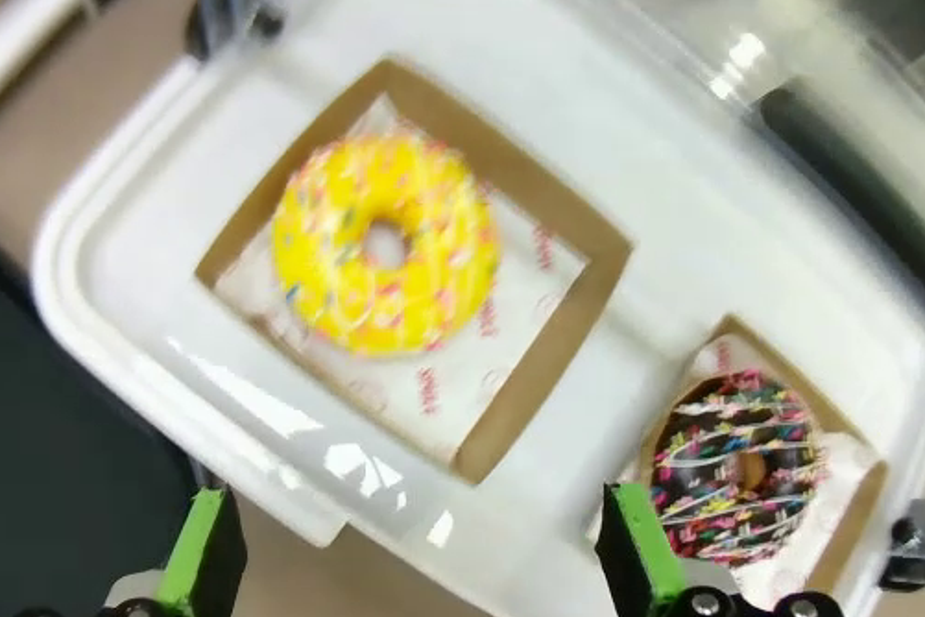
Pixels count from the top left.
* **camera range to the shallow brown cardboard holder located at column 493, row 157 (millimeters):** 297
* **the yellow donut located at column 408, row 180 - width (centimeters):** 9
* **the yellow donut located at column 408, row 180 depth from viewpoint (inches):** 10
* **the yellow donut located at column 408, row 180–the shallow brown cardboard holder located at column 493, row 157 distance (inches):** 2
